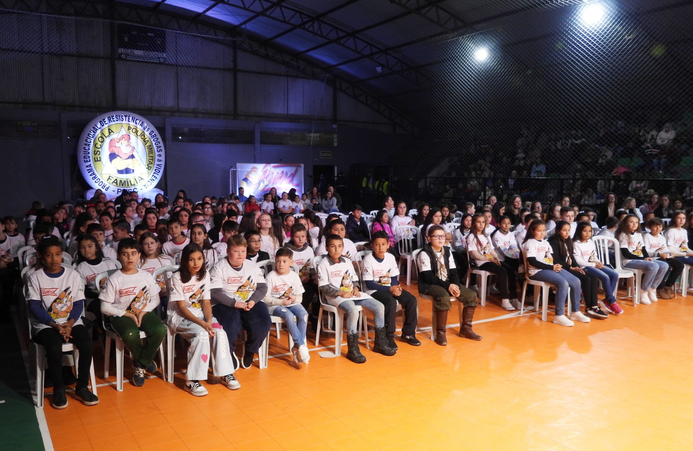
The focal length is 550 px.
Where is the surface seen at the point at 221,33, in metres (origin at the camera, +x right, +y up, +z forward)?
(-4.00, 6.13, 17.87)

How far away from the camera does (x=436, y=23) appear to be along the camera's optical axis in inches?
518

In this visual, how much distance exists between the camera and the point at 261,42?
1823 cm

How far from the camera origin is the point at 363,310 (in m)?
4.97

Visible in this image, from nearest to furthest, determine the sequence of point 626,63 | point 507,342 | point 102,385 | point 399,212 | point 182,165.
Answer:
point 102,385 → point 507,342 → point 399,212 → point 626,63 → point 182,165

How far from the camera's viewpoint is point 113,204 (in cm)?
1005

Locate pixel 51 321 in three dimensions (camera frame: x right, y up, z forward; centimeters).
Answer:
(-206, -67, 391)

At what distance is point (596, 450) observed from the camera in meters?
3.13

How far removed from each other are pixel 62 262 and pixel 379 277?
2.88m

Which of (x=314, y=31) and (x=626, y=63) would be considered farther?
(x=314, y=31)

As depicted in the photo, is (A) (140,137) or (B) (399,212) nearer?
(B) (399,212)

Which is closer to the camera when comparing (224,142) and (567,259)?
(567,259)

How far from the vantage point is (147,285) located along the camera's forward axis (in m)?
4.28

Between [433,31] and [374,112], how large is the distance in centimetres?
657

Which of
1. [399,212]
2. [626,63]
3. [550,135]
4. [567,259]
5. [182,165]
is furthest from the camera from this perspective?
[182,165]

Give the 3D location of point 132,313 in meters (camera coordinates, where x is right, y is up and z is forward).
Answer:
(-1.60, -0.66, 4.19)

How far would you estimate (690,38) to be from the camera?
35.9 feet

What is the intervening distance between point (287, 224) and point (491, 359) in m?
2.98

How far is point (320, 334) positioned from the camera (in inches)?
215

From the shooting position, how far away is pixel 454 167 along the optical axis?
16706mm

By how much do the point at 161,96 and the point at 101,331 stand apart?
13866mm

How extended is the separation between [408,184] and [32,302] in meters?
13.9

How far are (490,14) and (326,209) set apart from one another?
5928 millimetres
